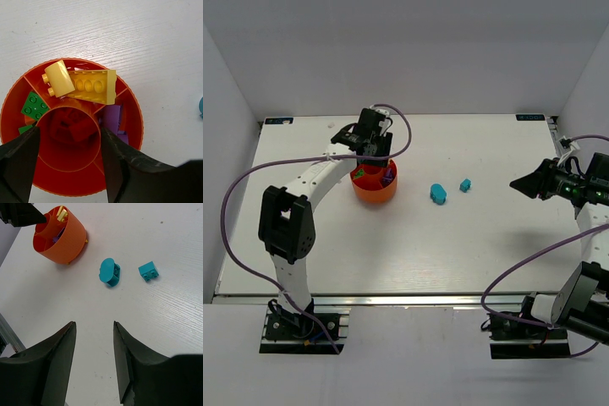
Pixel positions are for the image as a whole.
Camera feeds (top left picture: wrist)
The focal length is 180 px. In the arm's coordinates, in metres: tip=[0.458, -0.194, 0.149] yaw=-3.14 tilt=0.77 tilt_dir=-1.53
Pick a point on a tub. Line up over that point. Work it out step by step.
Tub: pixel (70, 187)
Going straight down, the gripper lands at: (72, 123)
Offset right in the picture ~ -0.003 m
Offset up in the picture ~ -0.079 m
Picture right, in the arm's axes = (cos(yaw), sin(yaw)) = (cos(-3.14), sin(-3.14)) = (-1.000, -0.002)
Picture up, in the arm's axes = (-sin(yaw), cos(yaw)) = (0.002, -1.000)
Move = offset right * picture right + offset up * picture up = -0.003 * (-1.000, -0.002) + (-0.079) * (0.002, -1.000) = (0.003, 0.079) m
New position = tip + move = (0.458, -0.194) + (0.003, 0.079) = (0.461, -0.115) m
Length of the move = sqrt(0.003**2 + 0.079**2) = 0.079 m
Lined up already (within 0.02 m)? 0.079 >= 0.02, so no
